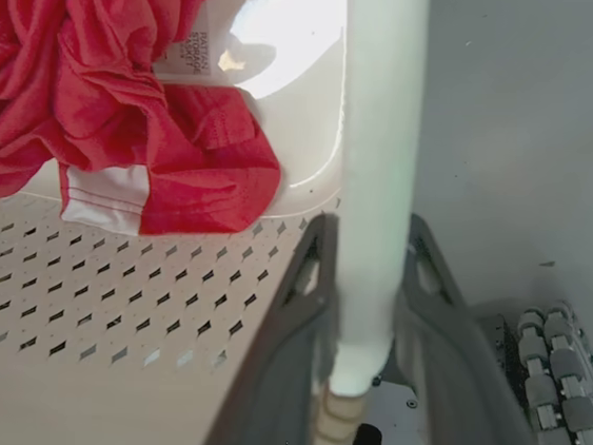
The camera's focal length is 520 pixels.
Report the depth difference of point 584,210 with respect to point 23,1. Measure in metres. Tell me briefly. From the viewpoint, point 584,210 is farther than point 23,1 by approximately 0.213 m.
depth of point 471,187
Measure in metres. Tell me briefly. In camera coordinates, point 471,187 has a depth of 0.451 m.
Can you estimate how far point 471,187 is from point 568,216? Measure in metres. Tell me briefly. The distance from point 568,216 to point 471,187 is 0.087 m.
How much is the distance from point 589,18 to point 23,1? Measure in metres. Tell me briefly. In the real scene, point 589,18 and point 23,1 are separated by 0.369 m, point to point.
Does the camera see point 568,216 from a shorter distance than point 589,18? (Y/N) N
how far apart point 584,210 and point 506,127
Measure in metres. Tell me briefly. As the crow flies, point 584,210 to point 506,127 is 0.100 m.
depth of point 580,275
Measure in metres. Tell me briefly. Relative to the camera, point 580,275 sits at a depth of 0.445 m.
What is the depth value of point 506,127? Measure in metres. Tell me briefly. Point 506,127 appears at a camera distance of 0.415 m.
